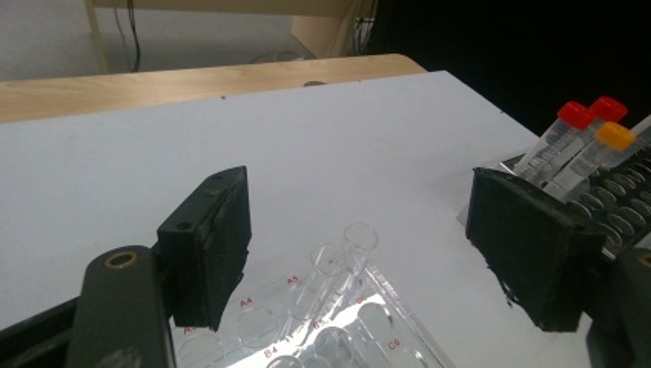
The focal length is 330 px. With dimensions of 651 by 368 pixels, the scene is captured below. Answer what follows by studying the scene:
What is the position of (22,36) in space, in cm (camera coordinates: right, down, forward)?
(-144.1, -70.7, 158.0)

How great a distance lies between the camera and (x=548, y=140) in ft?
0.824

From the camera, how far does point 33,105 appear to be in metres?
0.329

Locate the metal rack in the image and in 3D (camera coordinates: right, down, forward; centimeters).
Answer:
(625, 187), at (26.0, 0.3, 28.6)

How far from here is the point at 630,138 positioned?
232mm

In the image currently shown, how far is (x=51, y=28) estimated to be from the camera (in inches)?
66.48

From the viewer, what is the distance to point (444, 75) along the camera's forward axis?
1.871 feet

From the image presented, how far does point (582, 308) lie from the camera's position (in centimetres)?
7.0

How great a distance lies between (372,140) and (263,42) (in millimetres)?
2003

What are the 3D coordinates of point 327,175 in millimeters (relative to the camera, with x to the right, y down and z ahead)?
(3, -9, 324)

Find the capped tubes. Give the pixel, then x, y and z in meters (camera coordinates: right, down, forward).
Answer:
(573, 138), at (0.181, -0.033, 0.242)

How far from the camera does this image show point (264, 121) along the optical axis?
1.186 feet

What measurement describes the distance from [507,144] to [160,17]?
2277 mm

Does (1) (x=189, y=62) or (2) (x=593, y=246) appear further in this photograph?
(1) (x=189, y=62)

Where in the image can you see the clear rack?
(330, 322)

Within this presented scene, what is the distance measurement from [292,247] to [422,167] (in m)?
0.185

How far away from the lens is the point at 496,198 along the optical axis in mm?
89

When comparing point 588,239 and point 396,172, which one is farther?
point 396,172

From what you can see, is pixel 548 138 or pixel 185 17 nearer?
pixel 548 138

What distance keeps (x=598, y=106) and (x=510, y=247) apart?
24.5cm
